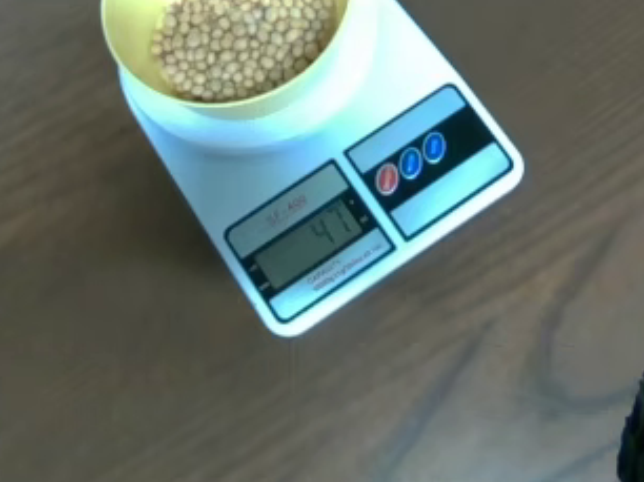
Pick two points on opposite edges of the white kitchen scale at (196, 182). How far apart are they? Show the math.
Real size: about 15.1 cm
Opposite edges: (197, 215), (440, 53)
Size in pixels = sqrt((440 - 197)^2 + (215 - 53)^2) = 292 px
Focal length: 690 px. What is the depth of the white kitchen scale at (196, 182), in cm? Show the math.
Depth = focal length * real size / size in pixels = 690 * 15.1 / 292 = 35.7 cm
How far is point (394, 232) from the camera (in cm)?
33.7
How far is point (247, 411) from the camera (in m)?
0.333
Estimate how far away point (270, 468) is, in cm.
32.3
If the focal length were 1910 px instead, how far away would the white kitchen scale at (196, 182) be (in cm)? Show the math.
Depth = focal length * real size / size in pixels = 1910 * 15.1 / 292 = 98.8 cm
